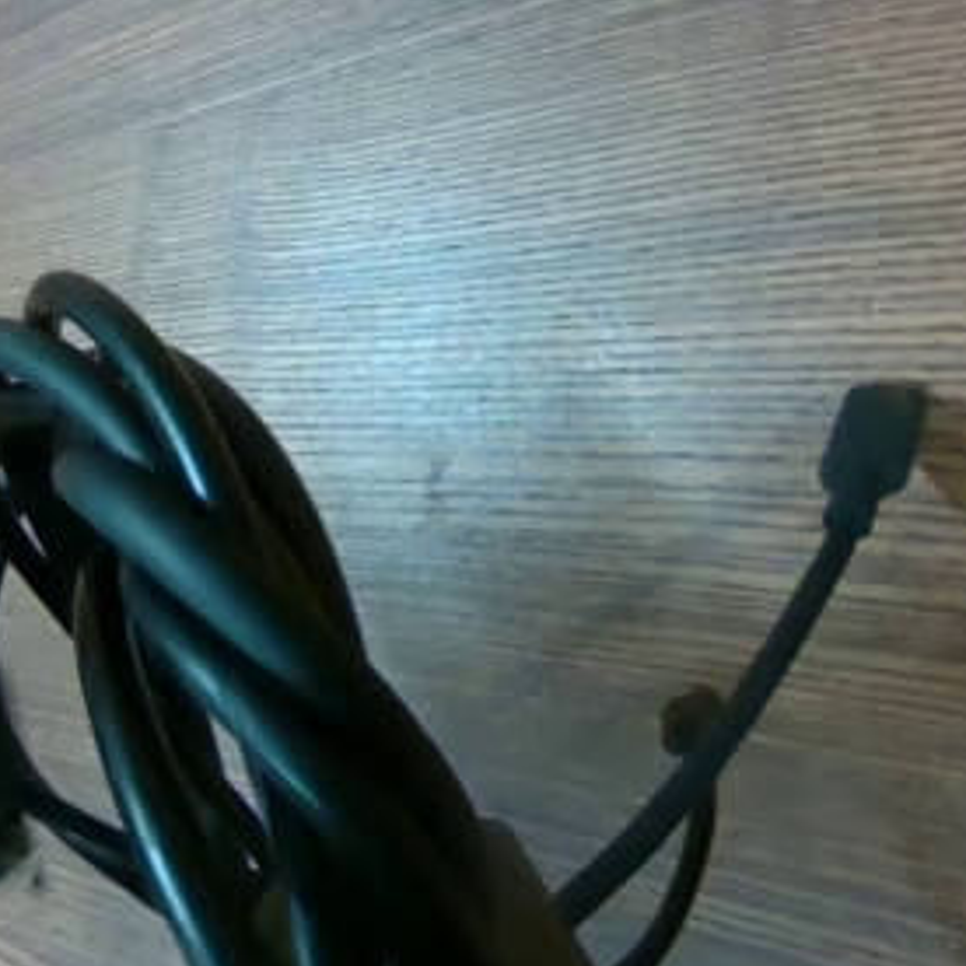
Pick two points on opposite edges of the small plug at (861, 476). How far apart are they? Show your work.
Actual span ≈ 2.5 cm
Edges: (843, 530), (894, 385)
Span in the image = sqrt((894 - 843)^2 + (530 - 385)^2) = 154 px
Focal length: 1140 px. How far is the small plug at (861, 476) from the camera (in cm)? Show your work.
Distance from the camera = focal length * actual span / span in the image = 1140 * 2.5 / 154 = 18.5 cm
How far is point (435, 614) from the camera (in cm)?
23.1
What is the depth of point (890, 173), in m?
0.19
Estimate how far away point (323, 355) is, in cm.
25.8
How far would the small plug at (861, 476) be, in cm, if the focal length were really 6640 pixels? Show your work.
Distance from the camera = focal length * actual span / span in the image = 6640 * 2.5 / 154 = 107.8 cm
